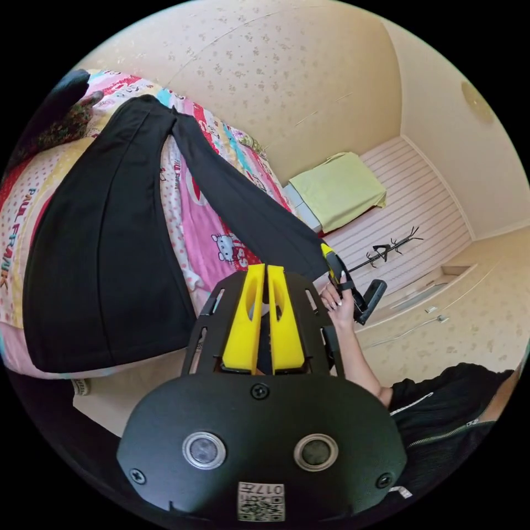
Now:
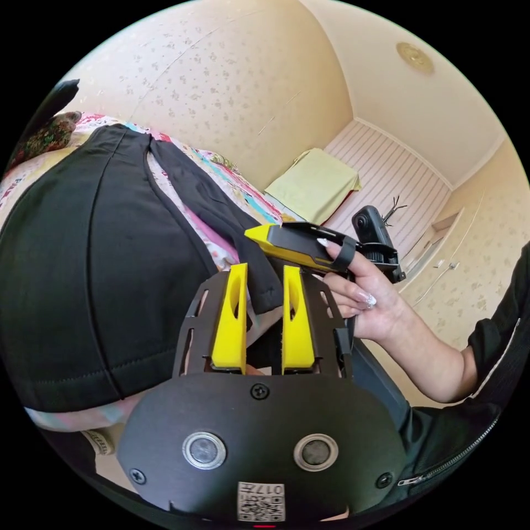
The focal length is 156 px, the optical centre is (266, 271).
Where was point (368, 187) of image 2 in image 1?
[392, 207]
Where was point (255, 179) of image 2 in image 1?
[281, 167]
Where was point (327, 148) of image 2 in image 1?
[363, 155]
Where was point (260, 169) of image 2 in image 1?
[289, 159]
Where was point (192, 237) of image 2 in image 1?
[177, 264]
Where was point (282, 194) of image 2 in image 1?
[305, 188]
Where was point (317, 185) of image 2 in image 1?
[341, 190]
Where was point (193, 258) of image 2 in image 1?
[174, 285]
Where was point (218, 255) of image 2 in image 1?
[195, 281]
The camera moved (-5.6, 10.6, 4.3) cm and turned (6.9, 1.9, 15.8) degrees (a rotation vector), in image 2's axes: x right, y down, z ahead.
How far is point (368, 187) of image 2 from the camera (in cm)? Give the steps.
In image 1: (392, 207)
Lens distortion: too large to triangulate
Depth ≈ 194.9 cm
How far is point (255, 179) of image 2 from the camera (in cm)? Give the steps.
In image 1: (281, 167)
Lens distortion: too large to triangulate
Depth ≈ 197.7 cm
